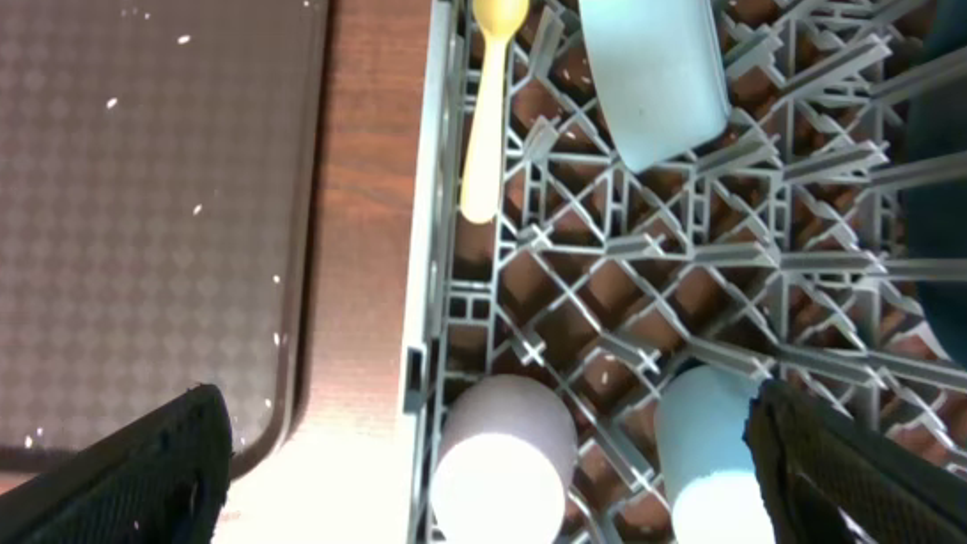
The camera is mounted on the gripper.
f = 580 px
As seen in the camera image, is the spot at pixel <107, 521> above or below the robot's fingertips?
Below

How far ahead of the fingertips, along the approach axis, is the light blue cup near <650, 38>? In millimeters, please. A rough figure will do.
About 188 mm

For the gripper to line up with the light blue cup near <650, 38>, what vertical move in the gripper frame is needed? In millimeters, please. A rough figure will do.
Up 40 mm

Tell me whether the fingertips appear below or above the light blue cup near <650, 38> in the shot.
Below

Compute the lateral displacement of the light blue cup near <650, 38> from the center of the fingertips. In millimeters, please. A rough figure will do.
Right 74 mm

